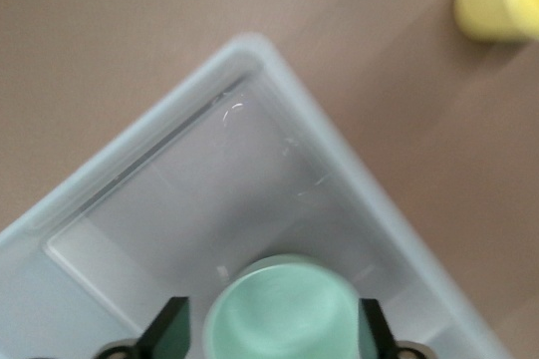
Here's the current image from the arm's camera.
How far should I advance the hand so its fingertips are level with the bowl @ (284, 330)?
about 6.7 inches
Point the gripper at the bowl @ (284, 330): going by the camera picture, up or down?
down
